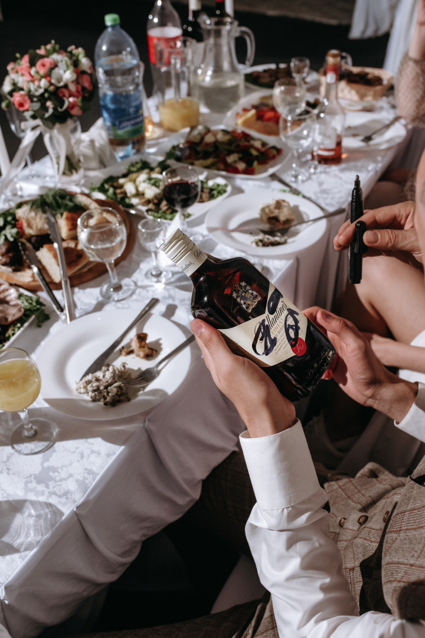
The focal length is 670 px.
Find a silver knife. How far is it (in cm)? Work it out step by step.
Pixel: (62, 265)
Opposite edges: (49, 210), (71, 320)
Span in pixels = sqrt((71 - 49)^2 + (320 - 210)^2) = 112 px
Physical span ≈ 19.2 cm
Distance from the camera = focal length * physical span / span in pixels = 670 * 19.2 / 112 = 114.9 cm
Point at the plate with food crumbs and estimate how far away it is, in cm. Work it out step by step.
Pixel: (117, 368)
Opposite edges: (42, 378), (193, 349)
Span in pixels = sqrt((193 - 42)^2 + (378 - 349)^2) = 154 px
Physical span ≈ 22.8 cm
Distance from the camera = focal length * physical span / span in pixels = 670 * 22.8 / 154 = 99.2 cm
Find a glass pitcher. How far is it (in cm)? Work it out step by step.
Pixel: (222, 65)
Opposite edges: (214, 112), (229, 18)
Span in pixels = sqrt((229 - 214)^2 + (112 - 18)^2) = 95 px
Physical span ≈ 24.8 cm
Distance from the camera = focal length * physical span / span in pixels = 670 * 24.8 / 95 = 174.9 cm
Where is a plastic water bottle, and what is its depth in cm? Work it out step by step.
Pixel: (120, 88)
Opposite edges: (111, 13), (127, 156)
Span in pixels = sqrt((127 - 111)^2 + (156 - 13)^2) = 144 px
Physical span ≈ 33.0 cm
Distance from the camera = focal length * physical span / span in pixels = 670 * 33.0 / 144 = 153.5 cm
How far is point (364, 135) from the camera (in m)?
1.627
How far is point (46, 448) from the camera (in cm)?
91.6
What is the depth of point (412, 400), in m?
1.049
